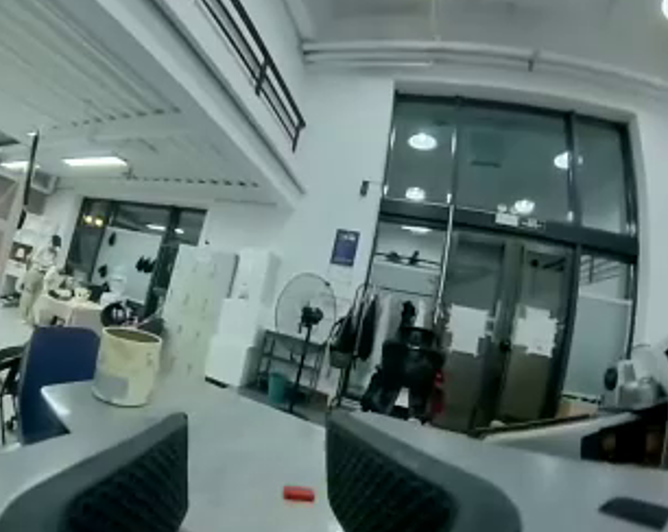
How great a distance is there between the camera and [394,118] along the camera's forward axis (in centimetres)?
478.5

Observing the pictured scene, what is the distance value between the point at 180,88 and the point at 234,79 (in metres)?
0.534

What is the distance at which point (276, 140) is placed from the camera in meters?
3.242

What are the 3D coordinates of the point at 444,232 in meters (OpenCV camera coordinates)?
(1.427, -0.429, 4.294)

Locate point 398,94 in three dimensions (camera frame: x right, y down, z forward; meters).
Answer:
(1.068, -2.625, 4.849)

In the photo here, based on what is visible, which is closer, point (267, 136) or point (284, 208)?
point (267, 136)

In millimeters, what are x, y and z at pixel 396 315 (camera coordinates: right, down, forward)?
(712, 555, 3797)

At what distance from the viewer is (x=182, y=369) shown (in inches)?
149.84

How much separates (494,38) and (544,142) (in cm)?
159.6

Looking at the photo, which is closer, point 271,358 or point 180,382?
point 180,382

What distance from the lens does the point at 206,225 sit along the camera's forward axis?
4.611 m

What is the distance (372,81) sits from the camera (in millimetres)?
4587

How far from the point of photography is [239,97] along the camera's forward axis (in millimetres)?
2424

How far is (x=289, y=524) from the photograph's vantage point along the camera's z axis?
1.668 feet

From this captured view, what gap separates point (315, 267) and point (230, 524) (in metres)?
3.766

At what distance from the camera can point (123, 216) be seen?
5203 millimetres

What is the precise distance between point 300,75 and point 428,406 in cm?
457.3

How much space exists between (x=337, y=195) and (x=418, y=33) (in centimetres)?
265.7

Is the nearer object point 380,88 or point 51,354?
point 51,354

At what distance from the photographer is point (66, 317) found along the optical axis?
2.992 meters

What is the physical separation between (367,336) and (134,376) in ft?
10.501

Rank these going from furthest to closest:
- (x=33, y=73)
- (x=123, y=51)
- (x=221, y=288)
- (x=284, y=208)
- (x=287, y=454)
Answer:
(x=284, y=208), (x=221, y=288), (x=33, y=73), (x=123, y=51), (x=287, y=454)

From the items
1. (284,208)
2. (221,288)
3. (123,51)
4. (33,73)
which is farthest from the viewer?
(284,208)
